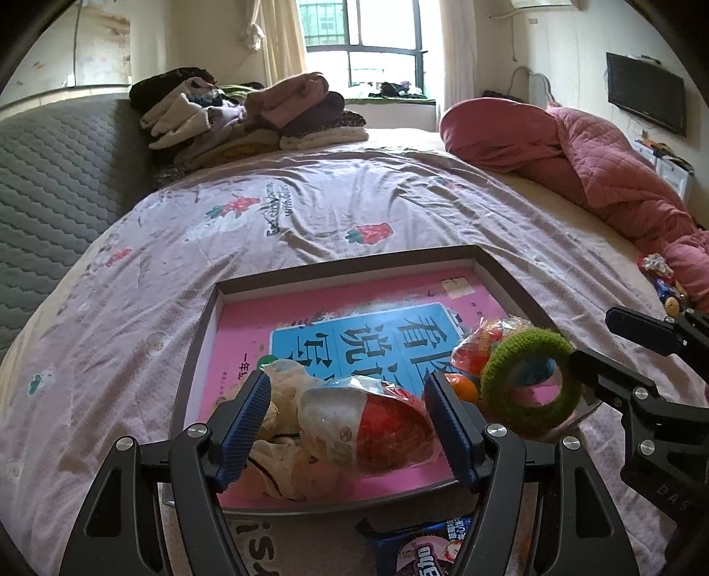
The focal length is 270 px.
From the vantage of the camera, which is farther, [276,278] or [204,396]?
[276,278]

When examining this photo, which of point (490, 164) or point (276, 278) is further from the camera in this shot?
point (490, 164)

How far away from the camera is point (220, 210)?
0.48m

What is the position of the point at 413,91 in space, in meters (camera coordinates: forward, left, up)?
(2.291, -0.691, 2.338)

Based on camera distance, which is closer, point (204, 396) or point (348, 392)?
point (348, 392)

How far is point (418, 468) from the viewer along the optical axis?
0.14 meters

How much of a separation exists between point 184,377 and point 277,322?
0.10 metres

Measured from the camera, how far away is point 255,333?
24.7cm

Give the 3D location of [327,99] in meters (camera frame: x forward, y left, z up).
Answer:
(0.893, 0.093, 0.838)

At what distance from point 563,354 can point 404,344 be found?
129 millimetres

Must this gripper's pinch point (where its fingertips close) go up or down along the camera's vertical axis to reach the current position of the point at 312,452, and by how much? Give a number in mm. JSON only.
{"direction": "down", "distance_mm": 43}

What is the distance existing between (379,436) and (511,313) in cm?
19.5

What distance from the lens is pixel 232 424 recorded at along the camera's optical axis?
0.252 ft

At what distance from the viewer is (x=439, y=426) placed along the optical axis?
9.4 centimetres

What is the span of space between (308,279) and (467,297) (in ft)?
0.55

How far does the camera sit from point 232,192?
554mm

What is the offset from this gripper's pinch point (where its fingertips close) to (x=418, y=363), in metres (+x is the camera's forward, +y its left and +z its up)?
(0.079, -0.054, -0.012)

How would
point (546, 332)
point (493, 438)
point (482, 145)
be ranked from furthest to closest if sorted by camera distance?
point (482, 145)
point (546, 332)
point (493, 438)

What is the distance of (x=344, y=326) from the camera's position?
246 millimetres

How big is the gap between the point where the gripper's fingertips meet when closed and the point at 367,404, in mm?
17

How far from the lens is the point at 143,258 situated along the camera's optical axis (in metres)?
0.38

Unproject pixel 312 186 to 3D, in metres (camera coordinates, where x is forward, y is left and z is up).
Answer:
(0.530, 0.080, 0.244)

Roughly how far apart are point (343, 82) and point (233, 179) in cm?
288.7

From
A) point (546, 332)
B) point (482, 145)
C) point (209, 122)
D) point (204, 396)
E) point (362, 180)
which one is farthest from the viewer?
point (209, 122)

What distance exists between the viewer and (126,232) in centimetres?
47.4

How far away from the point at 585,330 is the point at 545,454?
0.791ft

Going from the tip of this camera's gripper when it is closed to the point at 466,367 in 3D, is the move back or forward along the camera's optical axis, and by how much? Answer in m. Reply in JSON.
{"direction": "forward", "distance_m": 0.048}
